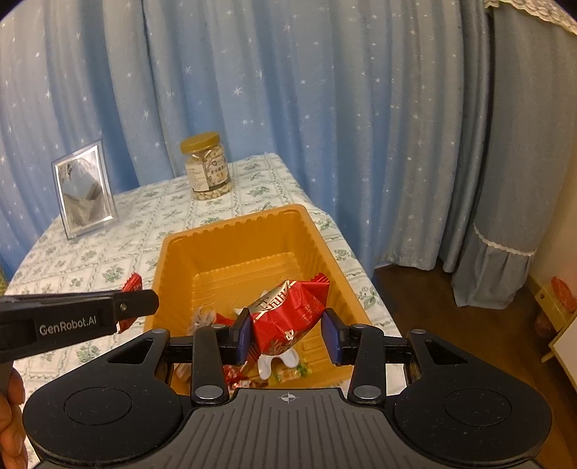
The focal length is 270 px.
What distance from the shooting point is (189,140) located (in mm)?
552

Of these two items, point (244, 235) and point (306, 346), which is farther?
point (244, 235)

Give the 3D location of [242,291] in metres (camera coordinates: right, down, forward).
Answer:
(-0.061, 0.056, 0.359)

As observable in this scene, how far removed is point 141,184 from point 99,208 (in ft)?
0.819

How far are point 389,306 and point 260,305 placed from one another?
3.978 ft

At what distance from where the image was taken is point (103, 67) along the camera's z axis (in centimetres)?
57.1

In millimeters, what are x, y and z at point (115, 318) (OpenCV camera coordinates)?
(-85, 34, 112)

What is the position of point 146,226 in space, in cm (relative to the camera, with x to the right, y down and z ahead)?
(-31.0, -5.1, 53.8)

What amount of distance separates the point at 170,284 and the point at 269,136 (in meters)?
0.619

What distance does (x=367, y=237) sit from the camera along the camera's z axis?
3.522ft

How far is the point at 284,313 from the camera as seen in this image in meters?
0.132

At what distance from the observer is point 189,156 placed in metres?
0.539

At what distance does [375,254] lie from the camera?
1.295 metres

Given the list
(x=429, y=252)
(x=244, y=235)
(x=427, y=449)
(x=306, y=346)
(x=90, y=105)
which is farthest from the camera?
(x=429, y=252)

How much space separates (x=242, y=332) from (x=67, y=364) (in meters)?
0.368

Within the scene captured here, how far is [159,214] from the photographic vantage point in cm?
57.8

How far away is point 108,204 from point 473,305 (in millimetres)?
1521

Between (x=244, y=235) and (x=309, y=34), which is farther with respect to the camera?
(x=309, y=34)

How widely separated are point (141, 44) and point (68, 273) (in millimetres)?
642

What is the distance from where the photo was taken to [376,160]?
913 mm

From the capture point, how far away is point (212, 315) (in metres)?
0.289

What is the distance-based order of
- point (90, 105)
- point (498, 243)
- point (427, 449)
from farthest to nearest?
1. point (498, 243)
2. point (90, 105)
3. point (427, 449)
